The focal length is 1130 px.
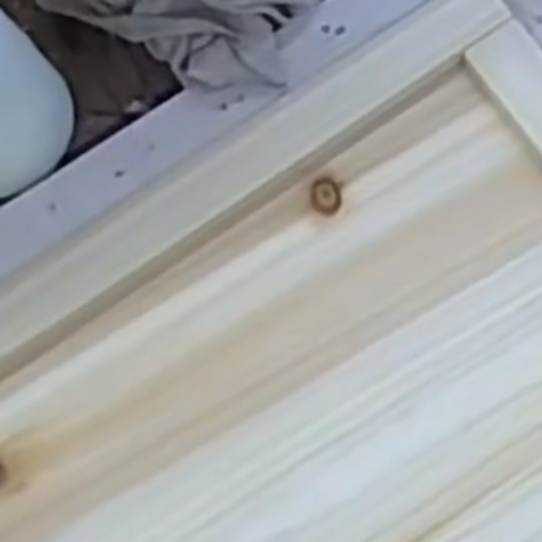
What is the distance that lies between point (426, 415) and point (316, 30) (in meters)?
0.159

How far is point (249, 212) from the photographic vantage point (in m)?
0.443

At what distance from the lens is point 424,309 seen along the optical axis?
436mm

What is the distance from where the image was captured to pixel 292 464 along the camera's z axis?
421mm

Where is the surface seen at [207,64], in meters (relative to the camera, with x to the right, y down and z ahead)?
(-0.026, -0.083, 0.452)

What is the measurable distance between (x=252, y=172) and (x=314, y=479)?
118 millimetres

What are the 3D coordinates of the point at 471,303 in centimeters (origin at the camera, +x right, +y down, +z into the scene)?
(7.7, 1.2, 43.4)

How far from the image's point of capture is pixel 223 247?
1.452 ft

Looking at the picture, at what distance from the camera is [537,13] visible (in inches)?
17.71

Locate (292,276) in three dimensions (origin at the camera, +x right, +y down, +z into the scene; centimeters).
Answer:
(0.9, 0.2, 44.0)

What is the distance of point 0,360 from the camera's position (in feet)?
1.427

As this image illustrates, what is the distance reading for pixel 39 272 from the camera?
440 mm

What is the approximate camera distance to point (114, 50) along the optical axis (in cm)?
47.7

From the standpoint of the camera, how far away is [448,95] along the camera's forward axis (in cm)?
45.0
